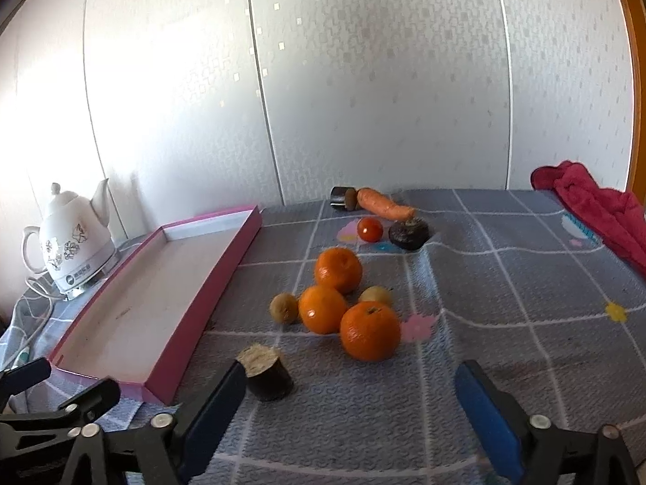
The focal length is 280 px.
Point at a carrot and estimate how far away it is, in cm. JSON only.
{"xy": [372, 200], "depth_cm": 36.3}
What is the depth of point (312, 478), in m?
0.12
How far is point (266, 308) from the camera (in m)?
0.24
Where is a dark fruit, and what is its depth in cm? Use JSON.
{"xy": [411, 234], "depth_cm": 28.1}
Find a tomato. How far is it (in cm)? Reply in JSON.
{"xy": [370, 230], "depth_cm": 30.3}
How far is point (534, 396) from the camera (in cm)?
13.8
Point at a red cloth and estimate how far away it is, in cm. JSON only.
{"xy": [575, 192], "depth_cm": 33.8}
